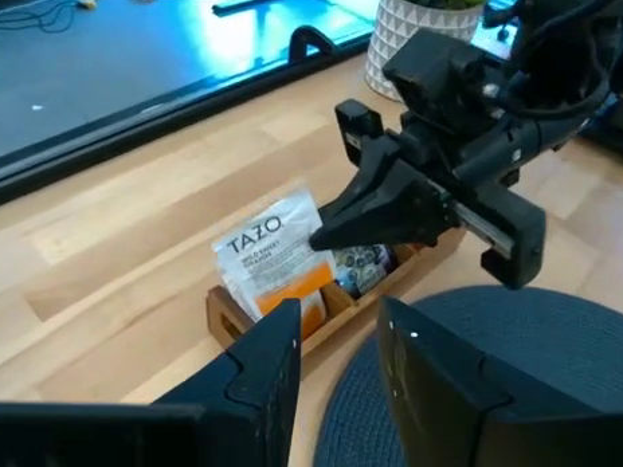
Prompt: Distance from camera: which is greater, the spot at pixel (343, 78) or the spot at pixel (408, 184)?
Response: The spot at pixel (343, 78).

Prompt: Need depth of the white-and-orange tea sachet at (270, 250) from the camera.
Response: 29.3 centimetres.

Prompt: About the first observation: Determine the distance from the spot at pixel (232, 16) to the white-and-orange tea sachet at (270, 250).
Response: 318.5 centimetres.

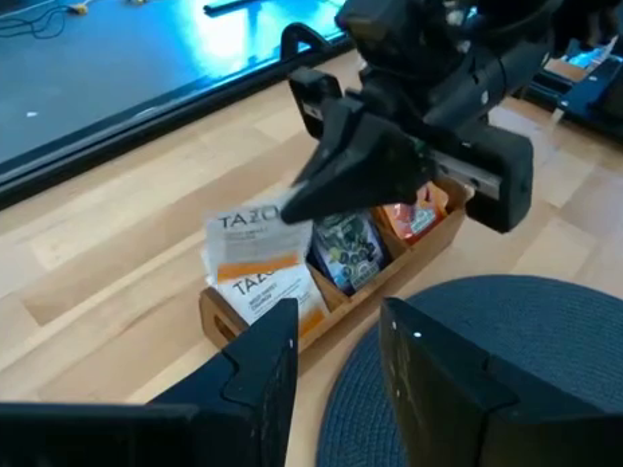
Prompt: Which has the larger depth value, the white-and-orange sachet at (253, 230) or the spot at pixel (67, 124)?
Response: The spot at pixel (67, 124).

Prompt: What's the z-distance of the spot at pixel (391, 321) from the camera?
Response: 9.0 centimetres.

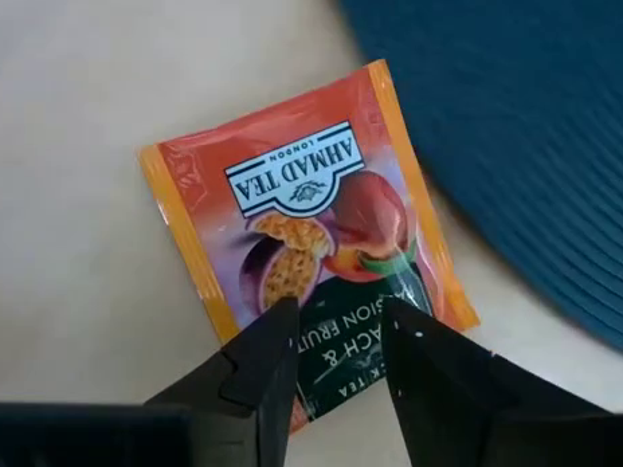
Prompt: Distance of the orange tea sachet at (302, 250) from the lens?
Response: 10.5 centimetres.

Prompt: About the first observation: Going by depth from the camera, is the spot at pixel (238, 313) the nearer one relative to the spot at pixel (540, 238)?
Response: No.

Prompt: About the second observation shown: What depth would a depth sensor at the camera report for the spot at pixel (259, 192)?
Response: 45.9 centimetres.

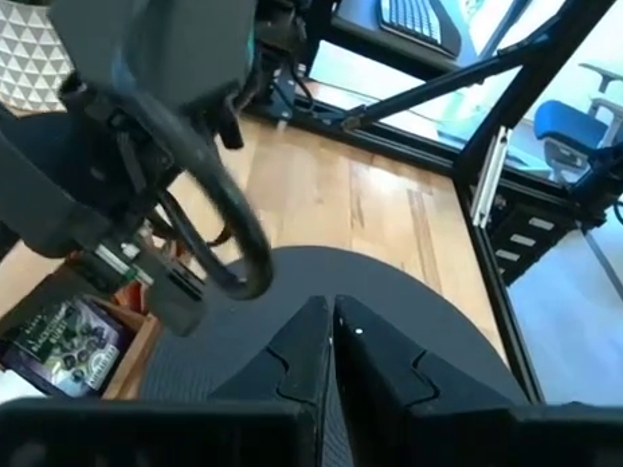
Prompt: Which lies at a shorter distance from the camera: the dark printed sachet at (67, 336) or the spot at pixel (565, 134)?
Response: The dark printed sachet at (67, 336).

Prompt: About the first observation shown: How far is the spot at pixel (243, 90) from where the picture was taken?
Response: 56.7 centimetres.

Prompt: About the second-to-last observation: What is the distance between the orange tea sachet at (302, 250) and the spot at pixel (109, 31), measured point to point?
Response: 6.6 centimetres.

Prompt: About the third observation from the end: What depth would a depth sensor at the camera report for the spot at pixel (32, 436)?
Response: 3.4 centimetres.

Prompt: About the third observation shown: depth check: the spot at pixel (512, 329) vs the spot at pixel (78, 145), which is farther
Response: The spot at pixel (512, 329).

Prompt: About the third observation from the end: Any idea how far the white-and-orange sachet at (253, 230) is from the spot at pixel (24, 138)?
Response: 215.8 centimetres.

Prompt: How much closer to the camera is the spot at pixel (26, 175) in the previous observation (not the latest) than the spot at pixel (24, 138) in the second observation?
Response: 184.6 centimetres.

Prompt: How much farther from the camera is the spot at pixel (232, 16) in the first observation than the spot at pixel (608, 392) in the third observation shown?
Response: 289.9 centimetres.

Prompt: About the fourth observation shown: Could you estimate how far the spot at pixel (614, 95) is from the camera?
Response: 259.7 centimetres.

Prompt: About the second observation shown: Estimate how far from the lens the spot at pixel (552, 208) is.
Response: 49.4 centimetres.

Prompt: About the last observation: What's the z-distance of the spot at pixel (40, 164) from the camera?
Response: 16.2 centimetres.

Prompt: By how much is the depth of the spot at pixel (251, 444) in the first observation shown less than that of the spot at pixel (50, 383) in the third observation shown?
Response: 3.1 centimetres.

